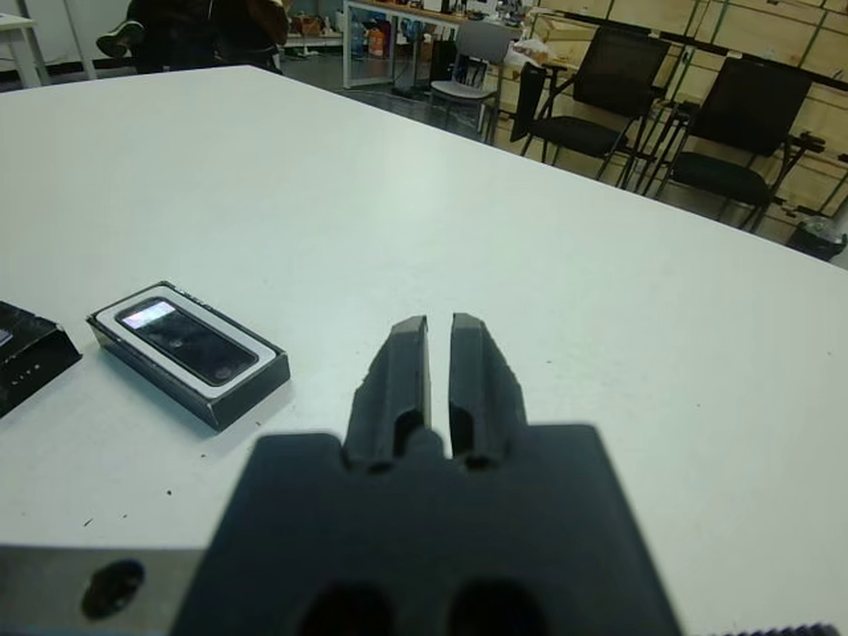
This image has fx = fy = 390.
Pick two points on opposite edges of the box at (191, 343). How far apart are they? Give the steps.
Real size ≈ 5.3 cm
Edges: (160, 387), (216, 310)
Apparent size = √((216 − 160)² + (387 − 310)²) = 95 px
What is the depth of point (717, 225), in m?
0.509
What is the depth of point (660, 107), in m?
2.441
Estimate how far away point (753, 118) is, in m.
2.137
